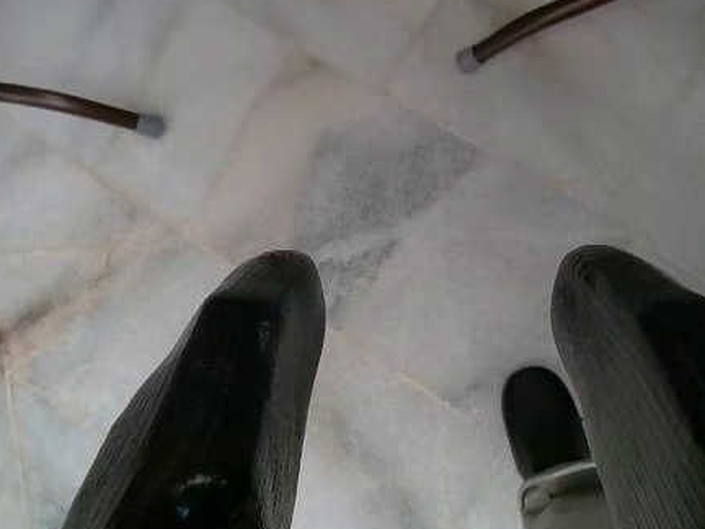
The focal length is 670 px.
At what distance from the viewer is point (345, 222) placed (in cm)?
74.0

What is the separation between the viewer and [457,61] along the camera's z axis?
2.442ft

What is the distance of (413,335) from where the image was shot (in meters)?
0.702

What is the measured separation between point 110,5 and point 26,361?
458 millimetres

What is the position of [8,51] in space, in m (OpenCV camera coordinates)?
(-0.450, -0.280, 0.883)

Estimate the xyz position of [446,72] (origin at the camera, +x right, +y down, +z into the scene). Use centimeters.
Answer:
(10.8, -21.8, 74.4)

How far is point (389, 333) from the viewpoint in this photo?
2.322 ft

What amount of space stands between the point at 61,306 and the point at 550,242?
1.863 ft

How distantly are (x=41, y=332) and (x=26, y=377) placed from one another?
0.054 meters

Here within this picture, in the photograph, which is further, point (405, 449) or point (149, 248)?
point (149, 248)

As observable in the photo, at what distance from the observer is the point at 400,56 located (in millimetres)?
761

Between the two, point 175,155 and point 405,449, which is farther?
point 175,155

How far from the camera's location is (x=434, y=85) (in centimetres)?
74.4

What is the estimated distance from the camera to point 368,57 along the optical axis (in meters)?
0.770

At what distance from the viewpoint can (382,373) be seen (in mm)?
702

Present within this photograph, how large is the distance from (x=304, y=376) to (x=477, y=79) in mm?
699

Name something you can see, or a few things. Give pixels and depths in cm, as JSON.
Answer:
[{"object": "floor", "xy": [351, 164], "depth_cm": 75.0}]
